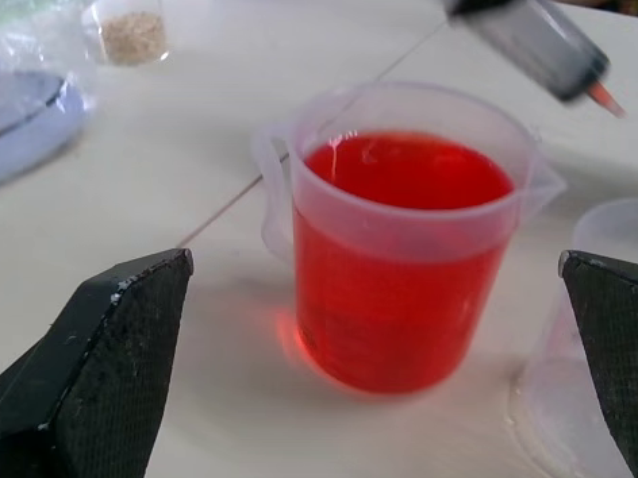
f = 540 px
Operator: Depth of point (534,453) from the viewer? Round it.
Robot: The depth of point (534,453) is 21 cm.
Operator: Depth of point (142,236) from the viewer? Round it.
Robot: The depth of point (142,236) is 30 cm.
Operator: Depth of point (473,218) from the viewer? Round it.
Robot: The depth of point (473,218) is 17 cm.
Operator: Depth of point (39,147) from the viewer? Round it.
Robot: The depth of point (39,147) is 35 cm.
